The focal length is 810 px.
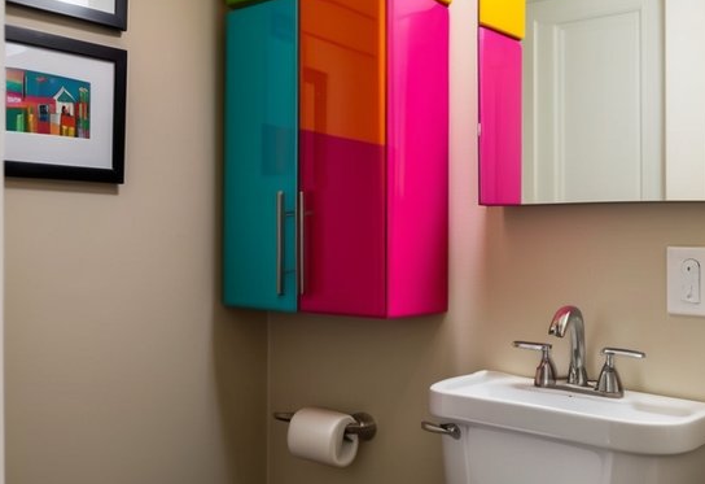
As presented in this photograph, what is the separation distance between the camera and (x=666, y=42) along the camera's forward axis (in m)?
1.58

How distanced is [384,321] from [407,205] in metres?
0.39

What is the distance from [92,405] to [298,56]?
0.94 meters

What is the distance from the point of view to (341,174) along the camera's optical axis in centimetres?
182

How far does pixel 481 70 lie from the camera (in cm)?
183

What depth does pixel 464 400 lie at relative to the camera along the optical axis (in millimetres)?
1635

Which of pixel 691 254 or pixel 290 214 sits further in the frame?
pixel 290 214

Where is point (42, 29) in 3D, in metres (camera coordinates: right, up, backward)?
(-0.67, 0.46, -1.72)

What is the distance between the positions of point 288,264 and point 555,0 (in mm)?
844

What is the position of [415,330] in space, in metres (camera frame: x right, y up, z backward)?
(0.15, -0.22, -2.01)

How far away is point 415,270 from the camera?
185 centimetres

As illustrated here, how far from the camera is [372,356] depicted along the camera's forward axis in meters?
2.09

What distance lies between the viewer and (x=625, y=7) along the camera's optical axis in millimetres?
1629

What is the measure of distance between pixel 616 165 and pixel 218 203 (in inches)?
39.9

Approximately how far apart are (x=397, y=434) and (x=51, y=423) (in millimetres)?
820

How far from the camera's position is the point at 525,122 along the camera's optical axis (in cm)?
179

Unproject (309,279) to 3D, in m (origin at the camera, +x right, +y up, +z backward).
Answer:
(-0.10, -0.09, -1.91)

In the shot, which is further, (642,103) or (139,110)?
(139,110)

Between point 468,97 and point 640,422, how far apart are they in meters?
0.85

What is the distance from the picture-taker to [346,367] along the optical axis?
213 centimetres
